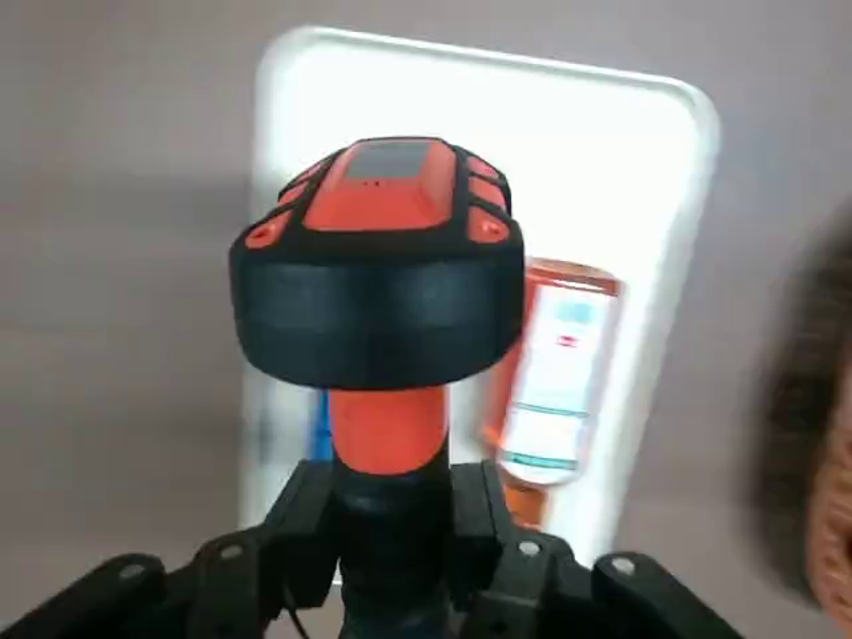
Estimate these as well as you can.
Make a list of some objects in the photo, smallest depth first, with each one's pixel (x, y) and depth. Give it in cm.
- orange bottle: [545, 393]; 28.8 cm
- white tray: [609, 171]; 31.3 cm

